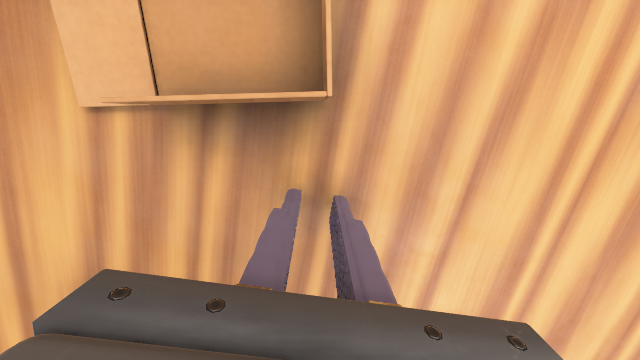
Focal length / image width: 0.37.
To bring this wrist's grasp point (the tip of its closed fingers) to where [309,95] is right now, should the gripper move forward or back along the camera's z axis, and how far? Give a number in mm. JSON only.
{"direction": "back", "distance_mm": 70}

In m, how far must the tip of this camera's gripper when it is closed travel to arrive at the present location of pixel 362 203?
0.044

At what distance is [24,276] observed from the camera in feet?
0.780

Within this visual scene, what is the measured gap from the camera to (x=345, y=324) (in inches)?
2.60

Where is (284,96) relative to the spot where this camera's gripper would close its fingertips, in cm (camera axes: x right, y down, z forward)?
(-1.6, -6.7, -7.0)

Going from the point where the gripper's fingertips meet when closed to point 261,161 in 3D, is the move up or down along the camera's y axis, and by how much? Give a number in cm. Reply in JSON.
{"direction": "up", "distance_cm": 3.7}

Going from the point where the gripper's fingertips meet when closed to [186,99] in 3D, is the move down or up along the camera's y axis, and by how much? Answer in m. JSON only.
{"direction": "up", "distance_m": 0.065}

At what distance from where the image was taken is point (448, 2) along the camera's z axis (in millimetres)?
182

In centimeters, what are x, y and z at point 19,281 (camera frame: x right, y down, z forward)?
(-28.6, 9.7, 23.9)

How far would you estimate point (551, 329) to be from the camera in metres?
0.264

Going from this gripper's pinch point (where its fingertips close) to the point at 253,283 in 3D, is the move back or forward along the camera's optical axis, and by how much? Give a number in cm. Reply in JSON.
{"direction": "back", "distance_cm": 11.7}

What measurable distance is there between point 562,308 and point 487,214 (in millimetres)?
142

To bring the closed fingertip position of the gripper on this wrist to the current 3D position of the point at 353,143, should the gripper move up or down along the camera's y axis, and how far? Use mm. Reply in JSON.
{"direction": "up", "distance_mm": 52}

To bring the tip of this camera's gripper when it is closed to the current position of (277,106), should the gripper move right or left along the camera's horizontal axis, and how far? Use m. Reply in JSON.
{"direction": "left", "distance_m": 0.030}

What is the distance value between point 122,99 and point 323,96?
0.359 feet

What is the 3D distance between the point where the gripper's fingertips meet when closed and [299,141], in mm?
55

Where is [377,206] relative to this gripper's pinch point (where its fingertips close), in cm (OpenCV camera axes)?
(5.5, 0.2, 1.7)

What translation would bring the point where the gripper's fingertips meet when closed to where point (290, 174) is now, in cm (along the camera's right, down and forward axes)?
(-2.2, -2.6, 0.8)

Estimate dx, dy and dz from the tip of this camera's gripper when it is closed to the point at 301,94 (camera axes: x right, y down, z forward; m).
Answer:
(-0.007, -0.068, -0.070)
